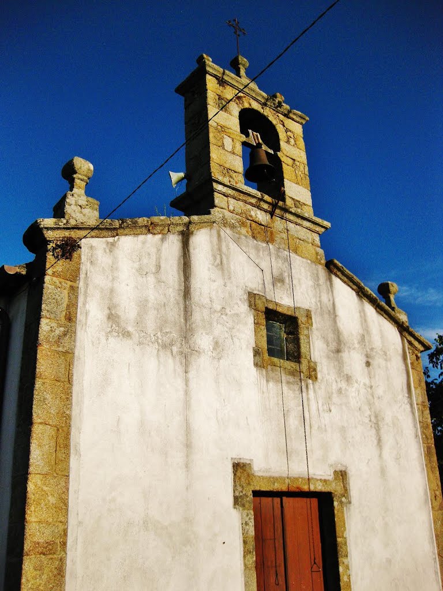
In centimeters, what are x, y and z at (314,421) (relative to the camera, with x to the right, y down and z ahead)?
(103, 140, 642)

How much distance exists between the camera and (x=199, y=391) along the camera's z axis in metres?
5.58

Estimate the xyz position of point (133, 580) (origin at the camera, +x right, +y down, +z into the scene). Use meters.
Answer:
(-0.71, 2.29, 4.64)

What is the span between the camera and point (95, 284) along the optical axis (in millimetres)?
5336

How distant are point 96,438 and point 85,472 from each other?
0.95ft

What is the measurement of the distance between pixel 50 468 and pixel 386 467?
4.16 m

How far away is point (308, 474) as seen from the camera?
6.13 meters

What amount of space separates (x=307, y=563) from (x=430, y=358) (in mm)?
8931

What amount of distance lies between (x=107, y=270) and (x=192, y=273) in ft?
3.18

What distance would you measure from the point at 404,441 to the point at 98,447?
13.7 feet

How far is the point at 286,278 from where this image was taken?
6949mm

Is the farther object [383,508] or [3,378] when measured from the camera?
[383,508]

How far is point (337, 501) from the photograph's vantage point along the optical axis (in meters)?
6.23

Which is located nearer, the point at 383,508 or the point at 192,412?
the point at 192,412

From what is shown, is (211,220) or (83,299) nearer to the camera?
(83,299)

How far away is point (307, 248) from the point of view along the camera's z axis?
7453mm

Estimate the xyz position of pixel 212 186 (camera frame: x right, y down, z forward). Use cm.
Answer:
(-10, -127, 671)

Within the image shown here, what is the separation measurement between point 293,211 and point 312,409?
100 inches

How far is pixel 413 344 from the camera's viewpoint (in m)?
8.10

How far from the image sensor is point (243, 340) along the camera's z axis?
615 cm

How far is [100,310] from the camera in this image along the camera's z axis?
17.3 feet
